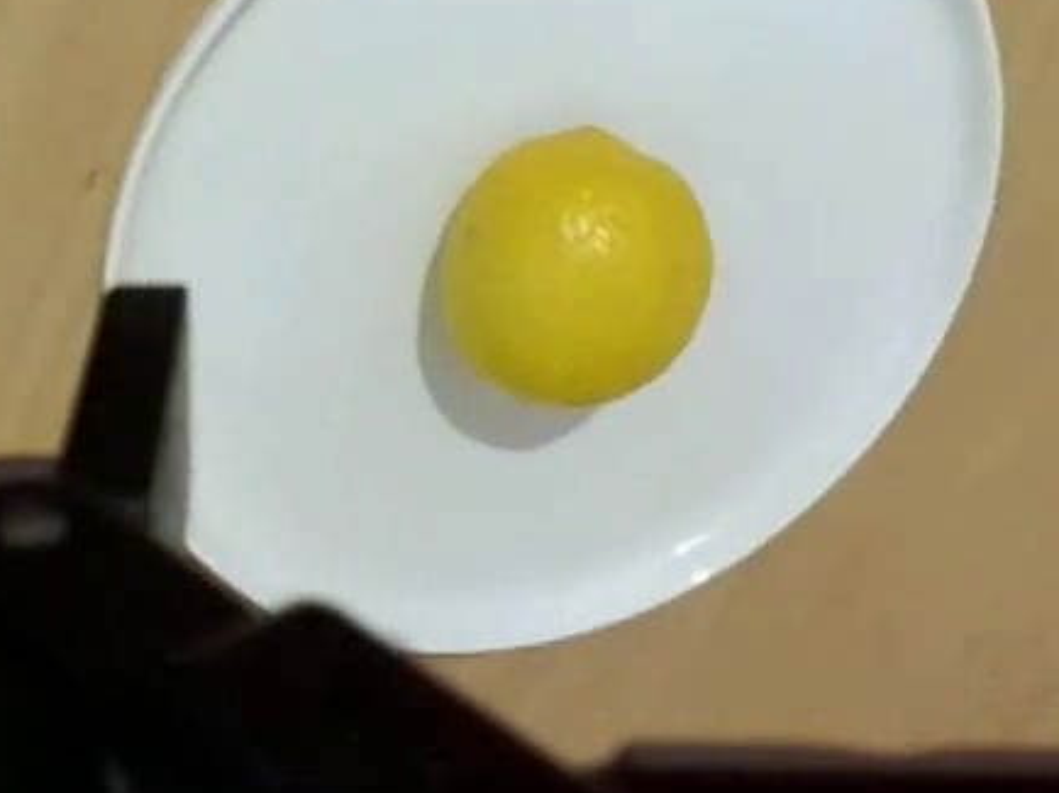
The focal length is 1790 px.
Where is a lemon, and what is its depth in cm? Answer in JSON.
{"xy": [581, 259], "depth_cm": 43.8}
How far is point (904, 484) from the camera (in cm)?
59.4
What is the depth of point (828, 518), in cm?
58.8
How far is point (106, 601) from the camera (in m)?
0.11
